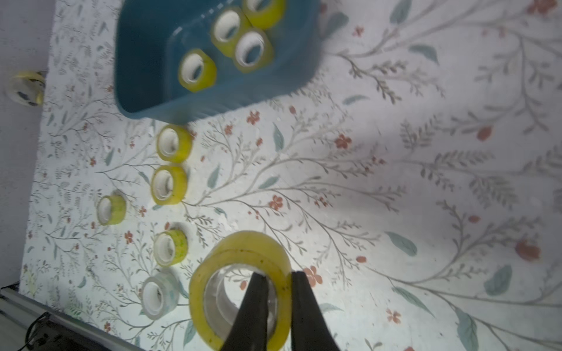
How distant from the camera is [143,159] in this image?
0.304 m

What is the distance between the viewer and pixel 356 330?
17.0 centimetres

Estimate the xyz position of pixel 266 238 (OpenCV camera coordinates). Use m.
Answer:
(-0.006, 0.031, 0.098)

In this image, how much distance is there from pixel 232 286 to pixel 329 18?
29.0 centimetres

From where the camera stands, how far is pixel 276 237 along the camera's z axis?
0.207 metres

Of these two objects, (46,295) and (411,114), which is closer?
(411,114)

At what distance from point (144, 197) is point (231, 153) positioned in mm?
163

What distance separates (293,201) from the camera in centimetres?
20.3

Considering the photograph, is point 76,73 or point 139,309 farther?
point 76,73

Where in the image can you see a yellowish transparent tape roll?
[243,246]

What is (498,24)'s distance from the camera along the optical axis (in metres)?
0.152

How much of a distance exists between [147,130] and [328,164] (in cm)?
28.3

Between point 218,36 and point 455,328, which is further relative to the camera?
point 218,36

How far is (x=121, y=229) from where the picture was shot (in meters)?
0.309

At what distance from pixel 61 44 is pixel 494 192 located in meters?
0.783

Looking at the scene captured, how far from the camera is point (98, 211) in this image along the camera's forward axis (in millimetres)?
307

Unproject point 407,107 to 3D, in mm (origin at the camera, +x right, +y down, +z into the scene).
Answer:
(112, -53, 171)

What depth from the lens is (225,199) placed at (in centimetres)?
23.7
